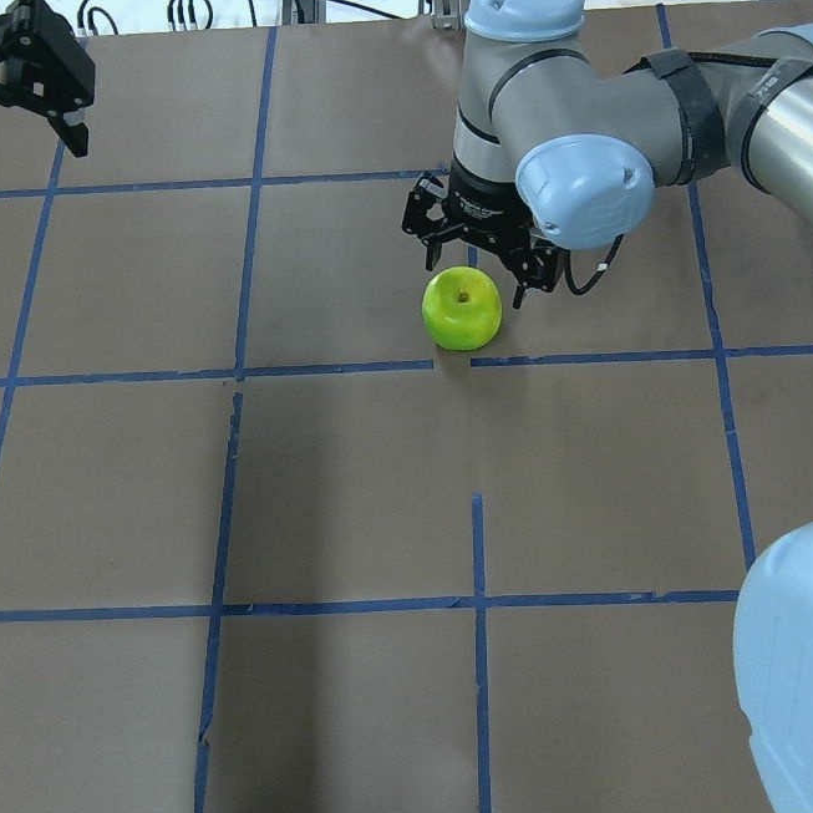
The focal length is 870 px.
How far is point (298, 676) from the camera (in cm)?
77.0
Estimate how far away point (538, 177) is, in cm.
52.9
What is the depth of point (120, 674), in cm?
77.4
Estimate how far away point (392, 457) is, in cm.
84.5
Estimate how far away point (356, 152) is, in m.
1.000
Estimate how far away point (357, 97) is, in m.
1.038
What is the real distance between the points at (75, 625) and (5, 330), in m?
0.339
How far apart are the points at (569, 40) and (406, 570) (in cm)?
47.7
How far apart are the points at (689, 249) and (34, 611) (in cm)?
73.9
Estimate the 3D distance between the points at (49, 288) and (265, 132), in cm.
30.1
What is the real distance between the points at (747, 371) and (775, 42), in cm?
39.2
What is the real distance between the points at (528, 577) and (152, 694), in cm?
34.9
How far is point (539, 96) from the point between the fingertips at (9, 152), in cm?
32.9
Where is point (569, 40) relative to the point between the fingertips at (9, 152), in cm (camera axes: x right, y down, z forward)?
34.9, -8.0, 2.9
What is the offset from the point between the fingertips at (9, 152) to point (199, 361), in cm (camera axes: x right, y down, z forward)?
0.9, 12.2, 36.8
